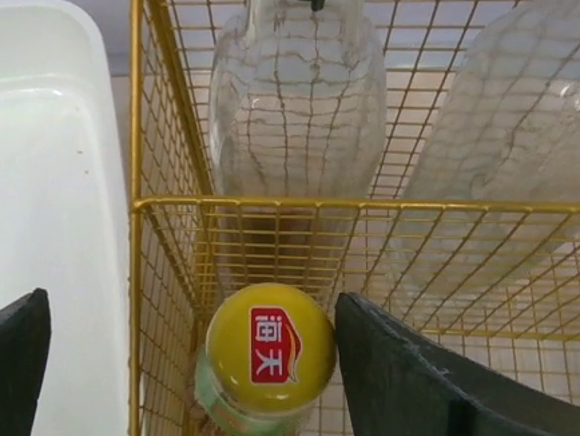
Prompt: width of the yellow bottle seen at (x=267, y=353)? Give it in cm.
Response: 3.1 centimetres.

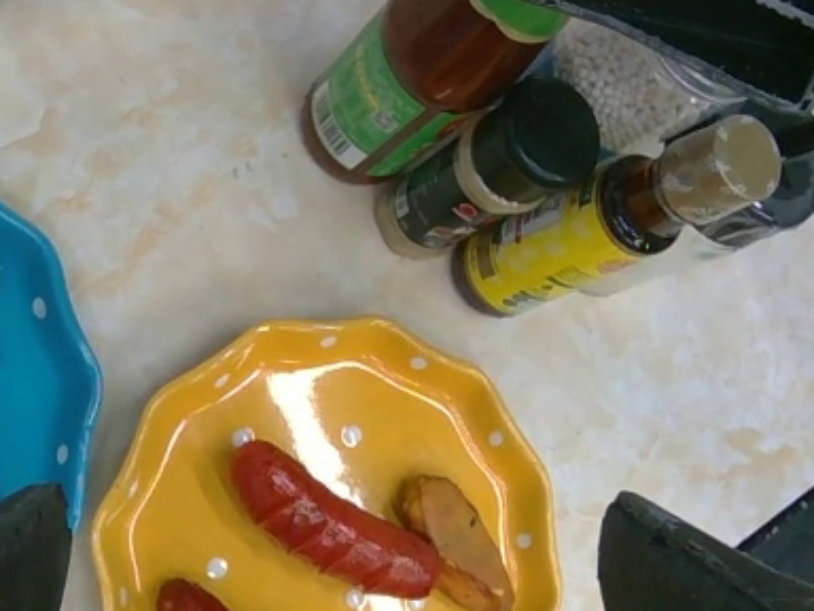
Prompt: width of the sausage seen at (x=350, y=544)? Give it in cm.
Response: 2.6 centimetres.

